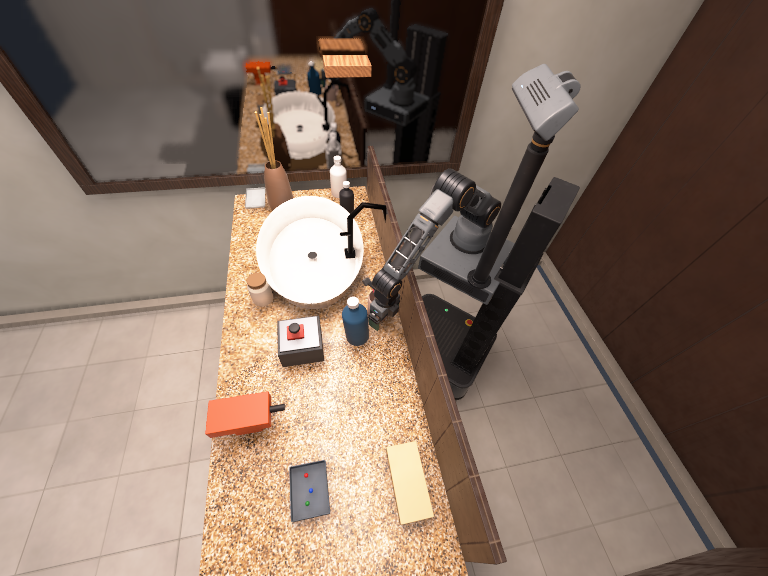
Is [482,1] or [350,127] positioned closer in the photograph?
[482,1]

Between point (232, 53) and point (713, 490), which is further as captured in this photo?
point (713, 490)

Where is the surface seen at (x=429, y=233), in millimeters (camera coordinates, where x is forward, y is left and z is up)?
(984, -130, 156)

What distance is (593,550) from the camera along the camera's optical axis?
1.617 m

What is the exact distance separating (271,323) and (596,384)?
6.538 ft

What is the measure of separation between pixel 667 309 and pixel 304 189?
2017mm

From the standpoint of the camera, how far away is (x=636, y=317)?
6.530 ft

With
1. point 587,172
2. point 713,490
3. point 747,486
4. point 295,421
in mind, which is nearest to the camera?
point 295,421

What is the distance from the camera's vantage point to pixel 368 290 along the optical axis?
1368mm

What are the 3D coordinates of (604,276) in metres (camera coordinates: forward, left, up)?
(2.183, -1.400, 0.073)

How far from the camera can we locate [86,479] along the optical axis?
1663mm

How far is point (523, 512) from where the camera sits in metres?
1.692

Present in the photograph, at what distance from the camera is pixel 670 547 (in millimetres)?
1643

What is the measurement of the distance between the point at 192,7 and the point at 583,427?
8.569 feet

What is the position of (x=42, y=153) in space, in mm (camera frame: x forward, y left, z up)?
(1449, 1440, 567)

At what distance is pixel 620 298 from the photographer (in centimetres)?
208.3

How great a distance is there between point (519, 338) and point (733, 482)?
3.772 ft

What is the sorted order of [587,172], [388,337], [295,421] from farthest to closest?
[587,172]
[388,337]
[295,421]

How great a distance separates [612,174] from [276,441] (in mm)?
2258

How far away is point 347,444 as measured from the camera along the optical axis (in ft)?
3.338

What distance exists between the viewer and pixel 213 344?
2.133m

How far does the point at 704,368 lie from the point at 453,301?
4.419 ft

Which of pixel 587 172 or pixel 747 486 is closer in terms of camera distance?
pixel 747 486
